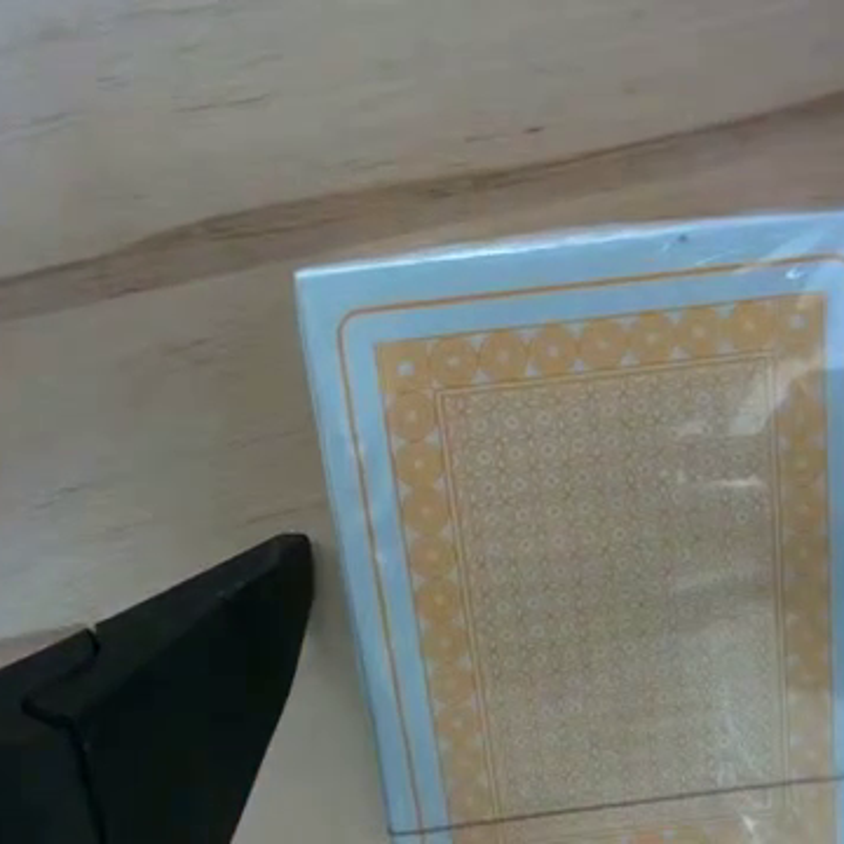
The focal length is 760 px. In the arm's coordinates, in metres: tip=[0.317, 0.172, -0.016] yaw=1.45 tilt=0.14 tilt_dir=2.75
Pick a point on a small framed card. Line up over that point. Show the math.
Small framed card: pixel (599, 395)
Spot straight below the gripper: (585, 561)
Error right in the image ≈ -0.001 m
Error up in the image ≈ 0.028 m
Image right, in the arm's axes = (cos(yaw), sin(yaw)) = (cos(1.45), sin(1.45)) = (0.121, 0.993)
Image up, in the arm's axes = (-sin(yaw), cos(yaw)) = (-0.993, 0.121)
Move = error right × image right + error up × image up = -0.001 × (0.121, 0.993) + 0.028 × (-0.993, 0.121) = (-0.028, 0.002) m
Goal = tip + move = (0.317, 0.172) + (-0.028, 0.002) = (0.289, 0.174) m
Distance to move = √((-0.028)² + 0.002²) = 0.028 m
Lined up already (within 0.02 m)? 0.028 ≥ 0.02, so no
